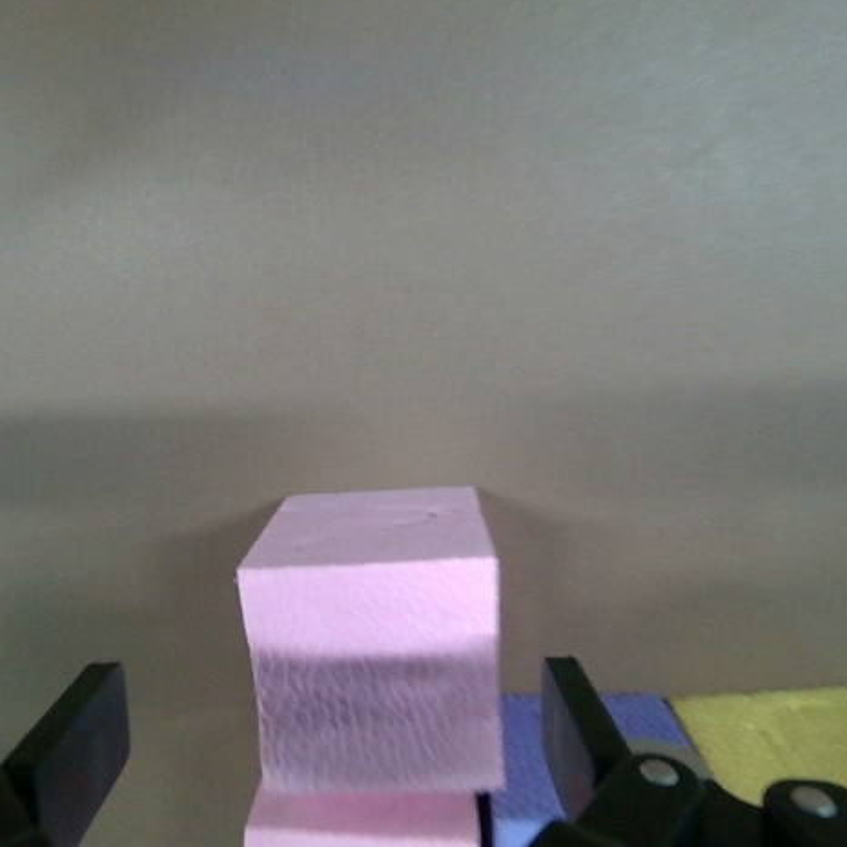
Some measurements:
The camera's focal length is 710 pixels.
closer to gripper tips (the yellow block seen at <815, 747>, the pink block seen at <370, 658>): The pink block.
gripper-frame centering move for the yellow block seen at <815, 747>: Right 13.3 cm; down 3.9 cm.
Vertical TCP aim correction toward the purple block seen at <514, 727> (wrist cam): Down.
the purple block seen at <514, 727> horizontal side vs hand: Right.
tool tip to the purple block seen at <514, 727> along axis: 4.1 cm.
